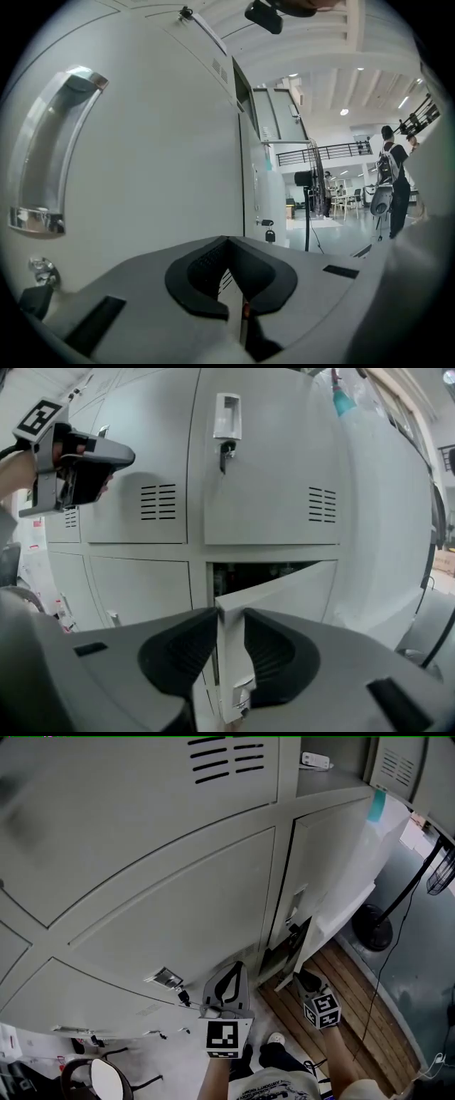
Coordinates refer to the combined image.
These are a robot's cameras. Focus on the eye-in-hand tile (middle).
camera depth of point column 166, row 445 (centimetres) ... 18
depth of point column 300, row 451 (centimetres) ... 17
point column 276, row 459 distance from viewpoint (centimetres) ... 17
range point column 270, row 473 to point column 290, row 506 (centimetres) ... 6
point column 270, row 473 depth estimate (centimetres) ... 17
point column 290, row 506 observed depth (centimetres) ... 19
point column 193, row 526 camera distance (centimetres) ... 20
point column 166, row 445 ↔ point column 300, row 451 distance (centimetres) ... 23
